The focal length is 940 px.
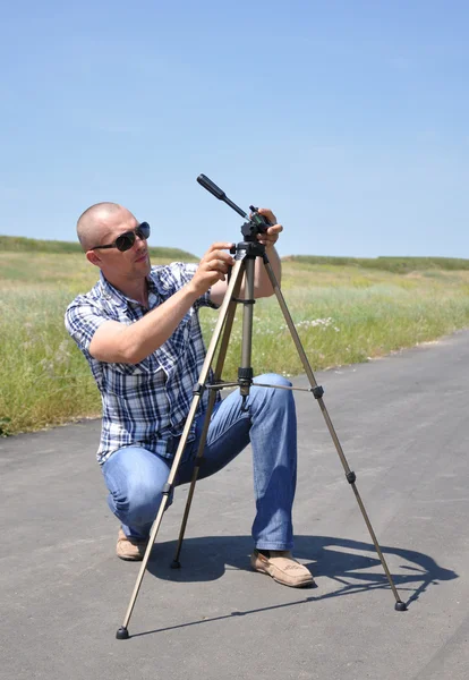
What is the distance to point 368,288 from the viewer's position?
34.8 meters

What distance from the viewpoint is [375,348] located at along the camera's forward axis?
13.8 meters

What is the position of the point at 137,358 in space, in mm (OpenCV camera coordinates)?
(-356, 69, 3455)

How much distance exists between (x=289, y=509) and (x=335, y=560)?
1.52 ft

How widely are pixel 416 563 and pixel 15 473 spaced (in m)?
2.69

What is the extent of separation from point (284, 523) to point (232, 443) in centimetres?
41

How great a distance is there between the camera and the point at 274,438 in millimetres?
3713

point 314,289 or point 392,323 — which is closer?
point 392,323

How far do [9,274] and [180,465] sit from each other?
52.3m

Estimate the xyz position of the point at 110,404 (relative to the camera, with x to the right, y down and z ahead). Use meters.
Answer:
(-0.50, 0.26, 3.82)

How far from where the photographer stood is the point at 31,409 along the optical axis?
284 inches

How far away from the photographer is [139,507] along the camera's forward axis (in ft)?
11.9

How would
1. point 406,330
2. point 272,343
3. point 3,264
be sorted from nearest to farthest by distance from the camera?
point 272,343, point 406,330, point 3,264

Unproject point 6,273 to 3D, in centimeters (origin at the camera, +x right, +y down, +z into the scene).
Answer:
(-1330, -386, 5481)

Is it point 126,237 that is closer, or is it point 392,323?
point 126,237

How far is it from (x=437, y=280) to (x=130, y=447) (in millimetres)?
57898

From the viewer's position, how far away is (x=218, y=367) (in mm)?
3715

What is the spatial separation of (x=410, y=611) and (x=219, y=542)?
112 centimetres

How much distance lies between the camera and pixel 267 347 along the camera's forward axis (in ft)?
38.2

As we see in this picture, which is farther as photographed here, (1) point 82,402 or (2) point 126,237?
(1) point 82,402

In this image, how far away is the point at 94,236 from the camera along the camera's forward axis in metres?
3.69

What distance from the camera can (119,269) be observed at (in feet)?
12.3

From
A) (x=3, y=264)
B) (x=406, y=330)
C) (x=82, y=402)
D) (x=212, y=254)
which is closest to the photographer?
(x=212, y=254)
